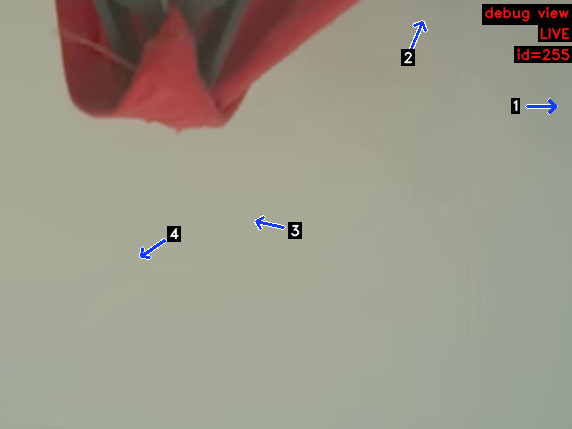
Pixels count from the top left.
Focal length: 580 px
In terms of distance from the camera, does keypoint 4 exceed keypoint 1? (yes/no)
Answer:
No
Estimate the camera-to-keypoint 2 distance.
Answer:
50.3 cm
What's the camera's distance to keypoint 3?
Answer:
42.7 cm
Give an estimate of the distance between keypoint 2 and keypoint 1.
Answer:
15.1 cm
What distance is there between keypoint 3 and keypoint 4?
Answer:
8.9 cm
